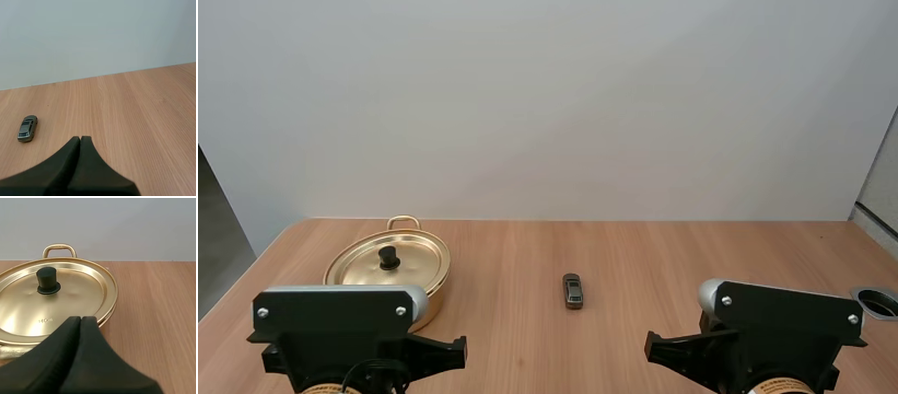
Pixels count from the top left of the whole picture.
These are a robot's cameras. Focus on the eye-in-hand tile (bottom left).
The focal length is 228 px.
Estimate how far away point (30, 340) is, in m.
0.209
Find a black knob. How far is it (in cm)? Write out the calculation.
Position in the image: (48, 280)
Endpoints: (47, 266), (49, 294)
Apparent size = sqrt((49 - 47)^2 + (294 - 266)^2) = 28 px
Physical size: about 3.2 cm
Depth = focal length * physical size / apparent size = 228 * 3.2 / 28 = 26.1 cm
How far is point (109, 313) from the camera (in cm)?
24.4
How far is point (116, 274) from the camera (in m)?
0.455
